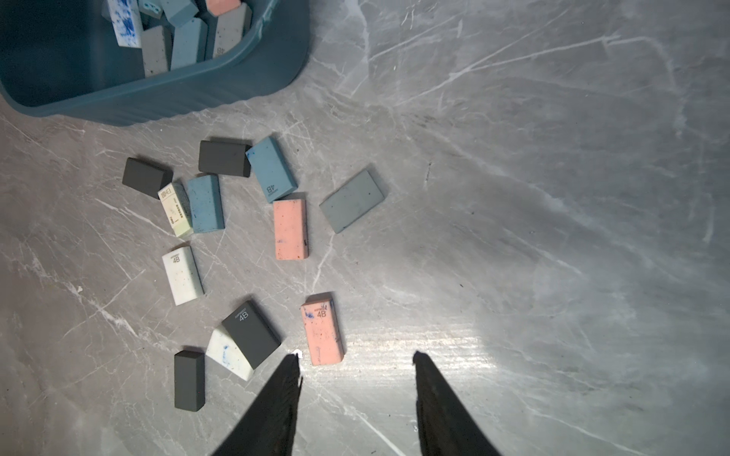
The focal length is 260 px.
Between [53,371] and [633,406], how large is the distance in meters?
0.521

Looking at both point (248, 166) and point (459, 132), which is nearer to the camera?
point (459, 132)

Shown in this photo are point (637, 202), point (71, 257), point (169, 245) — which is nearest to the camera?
point (637, 202)

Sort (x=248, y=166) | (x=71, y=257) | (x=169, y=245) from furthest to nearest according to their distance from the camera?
(x=71, y=257)
(x=169, y=245)
(x=248, y=166)

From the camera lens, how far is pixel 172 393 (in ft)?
0.799

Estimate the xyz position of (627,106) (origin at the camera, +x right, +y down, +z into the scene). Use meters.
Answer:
(0.168, -0.067, 0.158)

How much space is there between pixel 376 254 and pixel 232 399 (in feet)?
0.595

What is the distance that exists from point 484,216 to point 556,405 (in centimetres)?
12.5

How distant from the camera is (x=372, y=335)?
0.198 meters

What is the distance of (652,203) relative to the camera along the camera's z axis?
0.156 metres

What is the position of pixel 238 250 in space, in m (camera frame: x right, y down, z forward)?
(-0.104, 0.023, 0.224)

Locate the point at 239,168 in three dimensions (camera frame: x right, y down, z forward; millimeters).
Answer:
(-96, -42, 211)

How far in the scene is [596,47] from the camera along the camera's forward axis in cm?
16.1

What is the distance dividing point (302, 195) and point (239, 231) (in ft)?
0.214

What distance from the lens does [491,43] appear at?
175 mm

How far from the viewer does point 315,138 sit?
205mm

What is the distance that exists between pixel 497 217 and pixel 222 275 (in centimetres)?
22.8

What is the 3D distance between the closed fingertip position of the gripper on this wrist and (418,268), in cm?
10.6

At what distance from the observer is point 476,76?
0.582 feet

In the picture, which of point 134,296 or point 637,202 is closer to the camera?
point 637,202

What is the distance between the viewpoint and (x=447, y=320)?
0.185 meters

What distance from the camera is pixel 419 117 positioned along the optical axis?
0.612 feet

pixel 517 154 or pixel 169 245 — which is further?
pixel 169 245

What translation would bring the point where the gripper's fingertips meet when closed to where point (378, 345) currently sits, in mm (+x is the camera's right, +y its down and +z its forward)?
(16, 38, 102)

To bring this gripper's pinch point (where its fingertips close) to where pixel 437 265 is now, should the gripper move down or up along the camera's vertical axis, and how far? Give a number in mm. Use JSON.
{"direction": "up", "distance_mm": 22}

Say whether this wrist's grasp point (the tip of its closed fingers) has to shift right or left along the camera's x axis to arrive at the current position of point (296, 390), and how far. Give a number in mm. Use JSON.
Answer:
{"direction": "left", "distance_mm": 22}

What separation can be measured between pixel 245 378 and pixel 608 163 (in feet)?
0.989
